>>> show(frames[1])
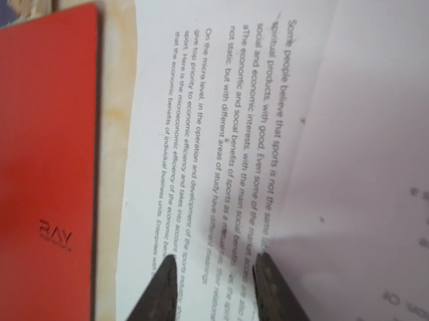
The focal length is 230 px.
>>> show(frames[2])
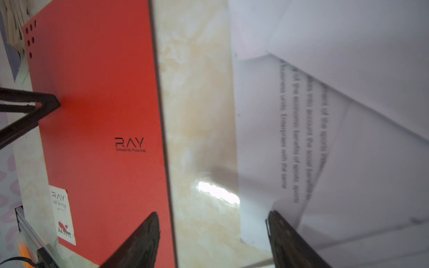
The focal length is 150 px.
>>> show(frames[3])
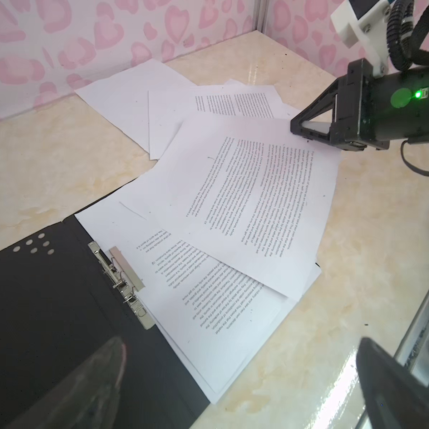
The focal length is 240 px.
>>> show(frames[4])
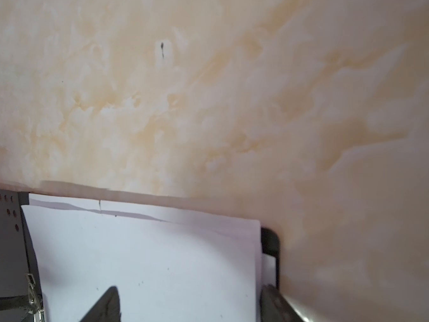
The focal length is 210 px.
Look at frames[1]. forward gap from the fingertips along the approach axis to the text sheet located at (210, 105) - 3.5 centimetres
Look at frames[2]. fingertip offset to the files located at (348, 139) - 6.9 centimetres right, 5.2 centimetres up, 0.4 centimetres forward
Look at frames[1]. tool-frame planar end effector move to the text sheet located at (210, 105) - 0.2 centimetres left, 5.2 centimetres up
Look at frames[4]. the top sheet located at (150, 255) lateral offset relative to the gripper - 2.4 centimetres left
